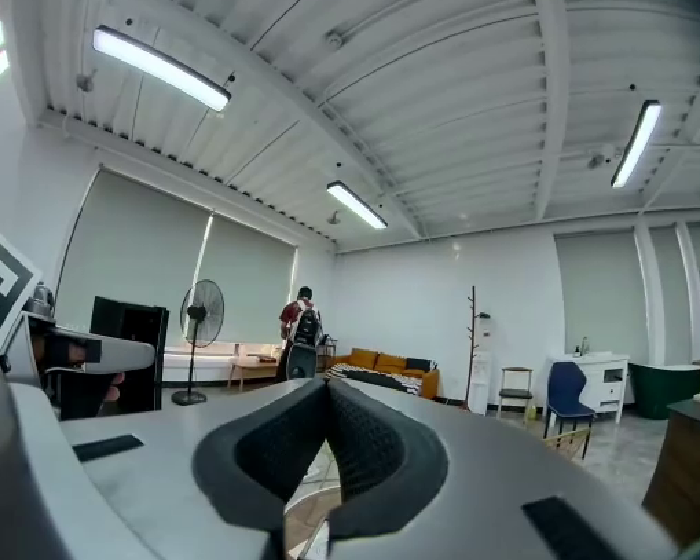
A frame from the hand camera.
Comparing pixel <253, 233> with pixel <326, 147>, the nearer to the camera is pixel <326, 147>.
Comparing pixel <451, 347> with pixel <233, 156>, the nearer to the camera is pixel <233, 156>.
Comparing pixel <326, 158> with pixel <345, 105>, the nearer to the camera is pixel <345, 105>.
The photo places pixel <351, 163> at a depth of 1.97 meters.
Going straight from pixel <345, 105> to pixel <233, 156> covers 1.50 meters.
